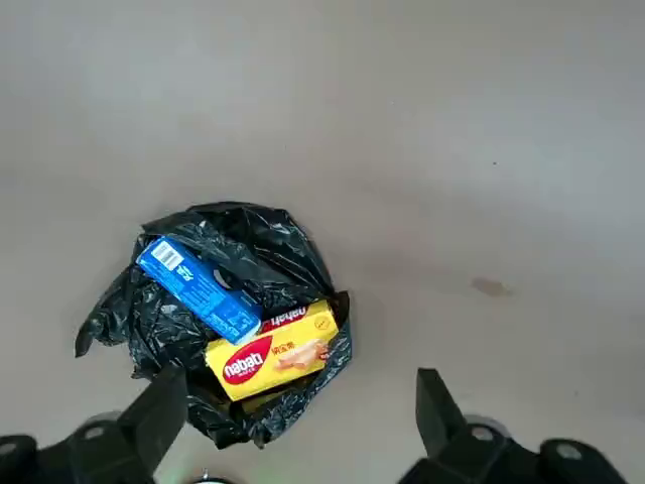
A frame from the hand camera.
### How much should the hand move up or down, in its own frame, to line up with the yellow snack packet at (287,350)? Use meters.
Down 0.16 m

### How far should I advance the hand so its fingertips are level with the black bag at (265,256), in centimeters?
Approximately 38 cm

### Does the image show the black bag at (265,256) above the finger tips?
Yes

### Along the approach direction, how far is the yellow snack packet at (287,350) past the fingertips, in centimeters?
Approximately 41 cm

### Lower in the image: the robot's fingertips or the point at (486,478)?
The point at (486,478)

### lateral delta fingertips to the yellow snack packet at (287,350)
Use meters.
Left 0.05 m

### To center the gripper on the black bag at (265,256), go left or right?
Left

